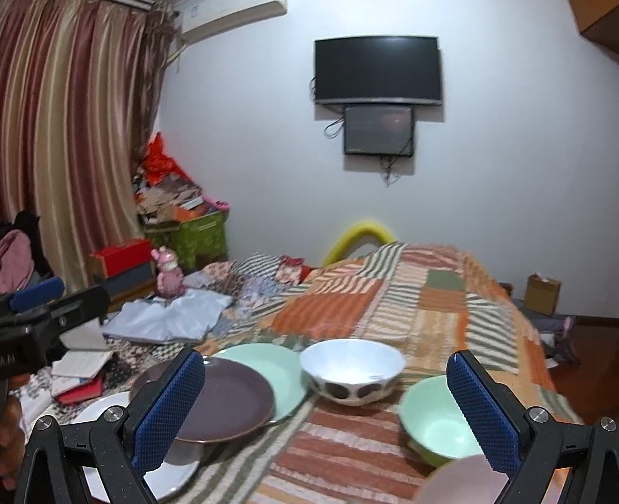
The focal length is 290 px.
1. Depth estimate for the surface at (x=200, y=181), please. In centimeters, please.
203.5
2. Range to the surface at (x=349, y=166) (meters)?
1.660
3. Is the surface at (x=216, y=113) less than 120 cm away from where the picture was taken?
No.
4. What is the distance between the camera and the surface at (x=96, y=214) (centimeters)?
145.9
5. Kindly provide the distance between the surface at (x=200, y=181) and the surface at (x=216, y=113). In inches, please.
20.4
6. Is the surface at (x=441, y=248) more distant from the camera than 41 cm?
Yes.
